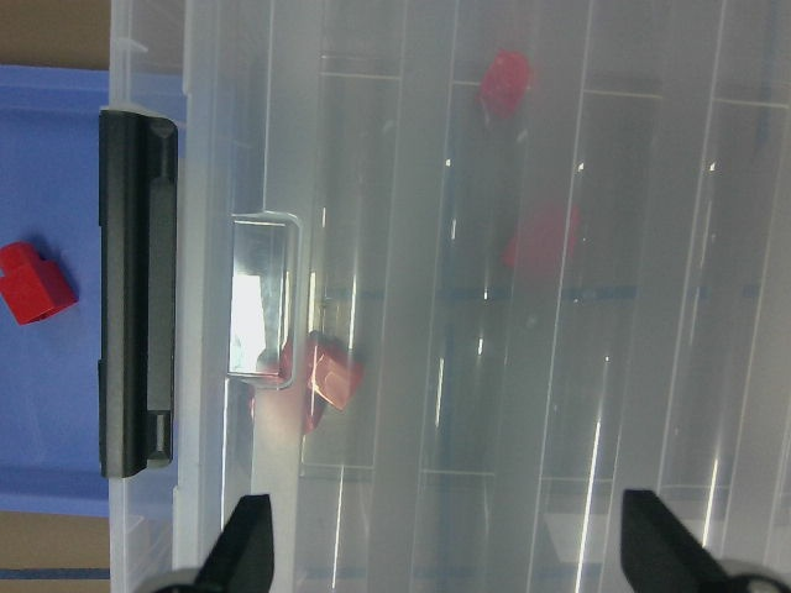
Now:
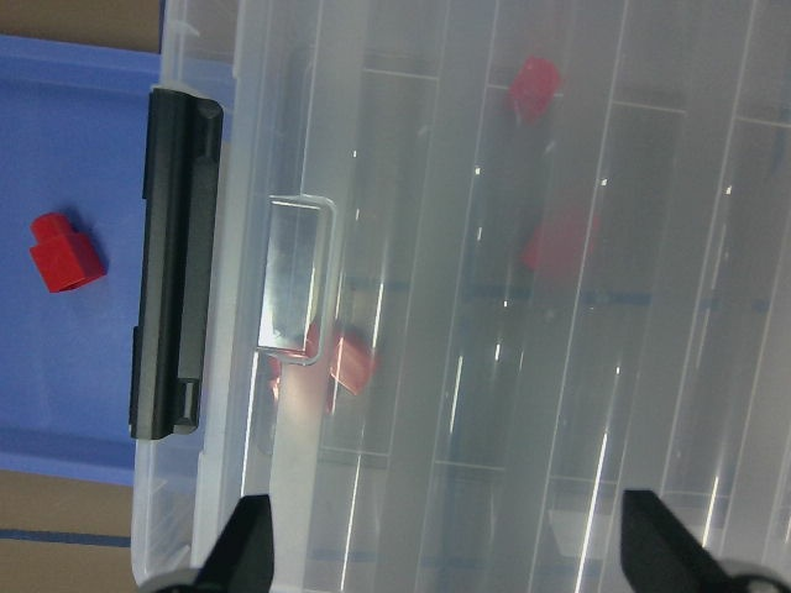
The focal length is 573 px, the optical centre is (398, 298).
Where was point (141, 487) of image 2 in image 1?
[118, 526]
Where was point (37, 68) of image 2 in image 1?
out of view
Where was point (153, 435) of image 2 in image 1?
[125, 472]
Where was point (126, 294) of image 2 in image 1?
[99, 321]
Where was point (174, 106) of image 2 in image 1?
[125, 128]
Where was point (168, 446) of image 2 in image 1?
[142, 482]
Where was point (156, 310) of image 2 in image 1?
[119, 342]
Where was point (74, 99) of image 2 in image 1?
[31, 123]
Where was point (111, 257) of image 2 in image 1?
[82, 284]
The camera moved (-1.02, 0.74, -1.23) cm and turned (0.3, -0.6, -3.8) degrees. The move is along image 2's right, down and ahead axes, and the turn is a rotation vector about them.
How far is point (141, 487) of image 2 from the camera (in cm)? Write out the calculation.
Same point in image 1: (118, 526)
Lens distortion: small
With the camera's turn undone = (118, 526) rotated by (-0.3, 0.6, 3.8) degrees = (110, 509)
Disparity in x = 110 − 141 = -31 px
Pixels from centre = 110 − 398 = -288 px
Depth = (focal length × move right − pixels from centre × move ahead) ÷ disparity = (573 × (-1.02) − (-288) × (-1.23)) ÷ (-31) = (-584.46 − 354.24) ÷ (-31) = -938.7 ÷ (-31) = 30.3 cm
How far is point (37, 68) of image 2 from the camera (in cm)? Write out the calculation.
Same point in image 1: out of view, so can't triangulate
Estimated depth ≈ 42.4 cm
